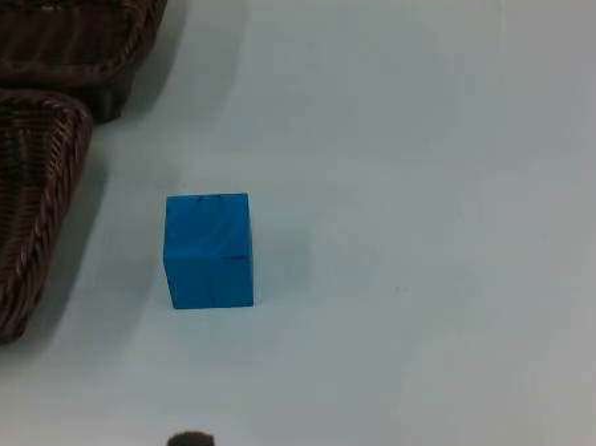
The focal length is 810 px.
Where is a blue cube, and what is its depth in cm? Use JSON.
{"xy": [206, 227], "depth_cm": 46.3}
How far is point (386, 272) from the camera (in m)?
0.496
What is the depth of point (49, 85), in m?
0.534
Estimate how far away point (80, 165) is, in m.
0.489
